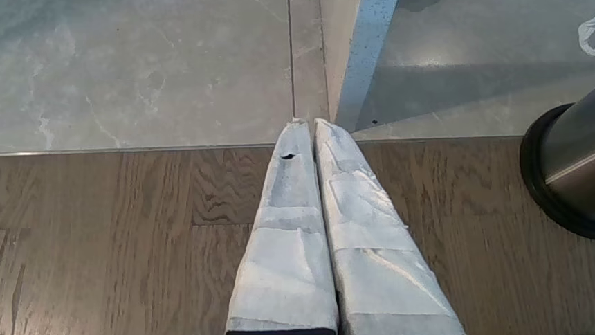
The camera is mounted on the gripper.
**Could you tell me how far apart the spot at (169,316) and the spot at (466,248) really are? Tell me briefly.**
Best guess: 46.3 cm.

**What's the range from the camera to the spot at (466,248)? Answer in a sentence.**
It's roughly 71.6 cm from the lens.

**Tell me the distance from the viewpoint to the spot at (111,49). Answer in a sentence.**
I'd say 82.8 cm.

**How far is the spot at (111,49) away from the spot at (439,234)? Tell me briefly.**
approx 67.2 cm

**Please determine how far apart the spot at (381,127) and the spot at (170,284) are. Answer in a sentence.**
They're about 43.1 cm apart.

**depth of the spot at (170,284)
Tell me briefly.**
Somewhere near 67.4 cm.

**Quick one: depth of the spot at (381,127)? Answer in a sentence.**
That's 78.6 cm.

